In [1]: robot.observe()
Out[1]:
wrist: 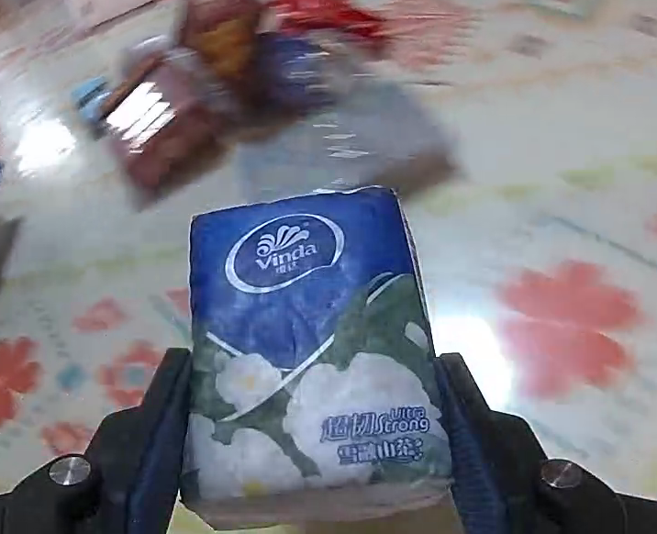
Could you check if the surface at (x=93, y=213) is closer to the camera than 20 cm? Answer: no
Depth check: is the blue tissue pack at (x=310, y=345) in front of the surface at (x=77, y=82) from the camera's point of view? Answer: yes
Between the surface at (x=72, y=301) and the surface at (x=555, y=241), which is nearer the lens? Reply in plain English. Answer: I'd say the surface at (x=555, y=241).
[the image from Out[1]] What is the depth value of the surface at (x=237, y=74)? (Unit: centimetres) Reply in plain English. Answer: Roughly 26.5 cm.
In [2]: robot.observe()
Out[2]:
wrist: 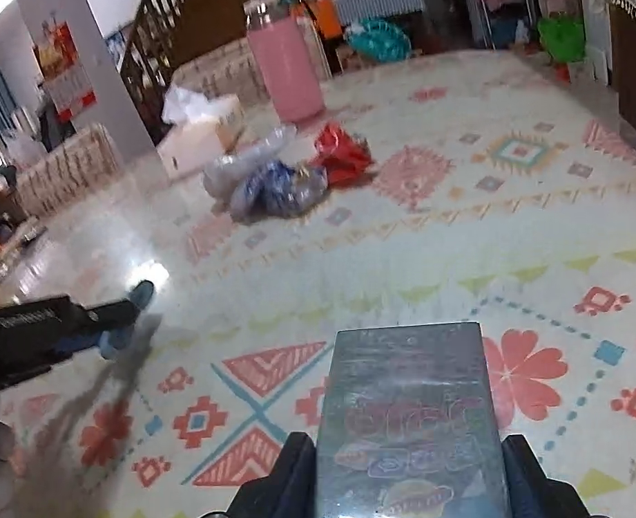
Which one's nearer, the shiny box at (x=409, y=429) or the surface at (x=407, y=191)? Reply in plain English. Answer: The shiny box at (x=409, y=429) is closer to the camera.
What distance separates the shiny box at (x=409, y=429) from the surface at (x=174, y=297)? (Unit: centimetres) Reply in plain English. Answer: Roughly 26.2 cm in a straight line.
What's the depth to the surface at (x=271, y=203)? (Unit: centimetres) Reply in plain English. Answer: Around 36.1 cm.
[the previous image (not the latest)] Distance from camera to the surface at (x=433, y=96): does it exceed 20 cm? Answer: yes
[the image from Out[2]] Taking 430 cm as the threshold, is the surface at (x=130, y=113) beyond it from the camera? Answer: no
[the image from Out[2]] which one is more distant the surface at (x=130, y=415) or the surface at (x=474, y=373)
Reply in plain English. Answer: The surface at (x=130, y=415) is the farther one.
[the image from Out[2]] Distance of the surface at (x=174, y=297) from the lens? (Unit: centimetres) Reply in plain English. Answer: Roughly 32.8 cm from the viewpoint.
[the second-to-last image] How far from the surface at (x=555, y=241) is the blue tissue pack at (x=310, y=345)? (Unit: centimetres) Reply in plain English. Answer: Roughly 12.0 cm in a straight line.
